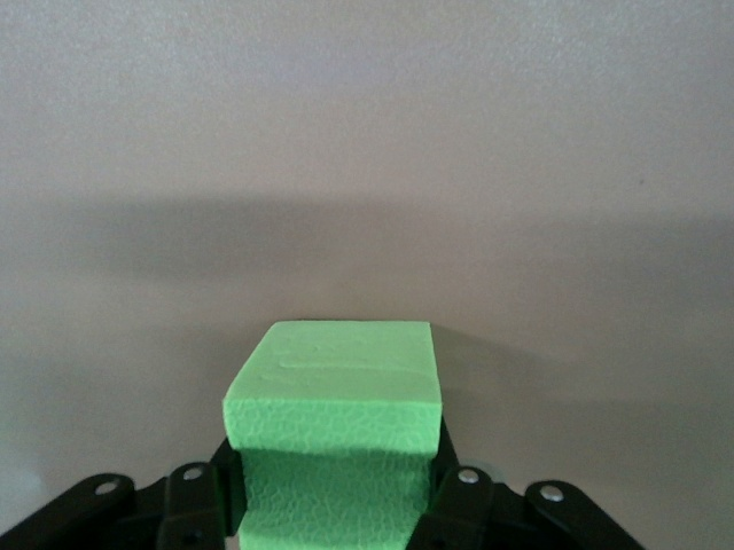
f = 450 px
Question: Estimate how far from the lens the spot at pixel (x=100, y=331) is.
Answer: 187 mm

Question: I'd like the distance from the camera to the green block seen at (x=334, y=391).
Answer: 123 mm

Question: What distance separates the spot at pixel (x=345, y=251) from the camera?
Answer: 162 mm

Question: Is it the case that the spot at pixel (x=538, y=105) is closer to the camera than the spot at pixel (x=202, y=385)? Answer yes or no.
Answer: Yes

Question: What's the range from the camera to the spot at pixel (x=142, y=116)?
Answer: 155 mm

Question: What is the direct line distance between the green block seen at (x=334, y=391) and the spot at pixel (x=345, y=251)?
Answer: 57 mm

